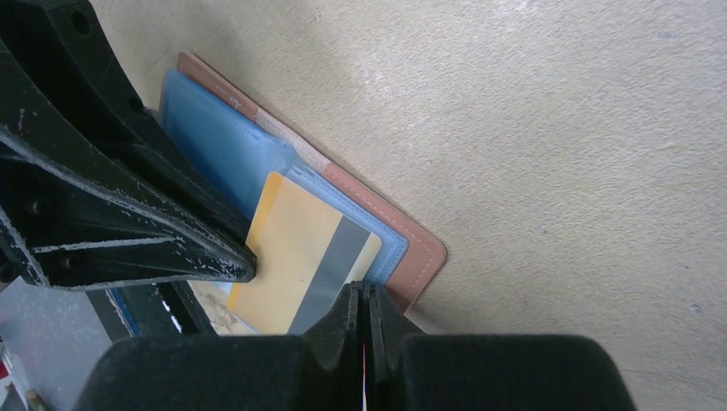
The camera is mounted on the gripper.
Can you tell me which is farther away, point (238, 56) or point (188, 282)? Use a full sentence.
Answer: Depth comparison of point (238, 56) and point (188, 282): the farther is point (188, 282).
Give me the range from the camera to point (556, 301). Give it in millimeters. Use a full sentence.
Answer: The camera is separated from point (556, 301) by 119 millimetres.
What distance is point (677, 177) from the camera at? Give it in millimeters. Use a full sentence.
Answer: The picture puts point (677, 177) at a depth of 95 millimetres.
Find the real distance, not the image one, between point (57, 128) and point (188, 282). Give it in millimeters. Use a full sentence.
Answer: A straight line from point (57, 128) to point (188, 282) would be 147 millimetres long.
